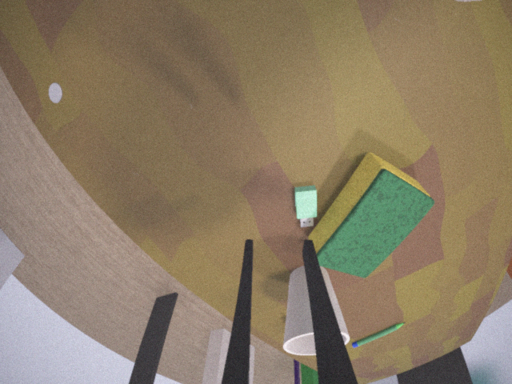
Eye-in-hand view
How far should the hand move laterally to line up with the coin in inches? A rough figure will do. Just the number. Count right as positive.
-8
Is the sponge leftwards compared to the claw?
no
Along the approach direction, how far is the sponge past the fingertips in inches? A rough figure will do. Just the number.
2
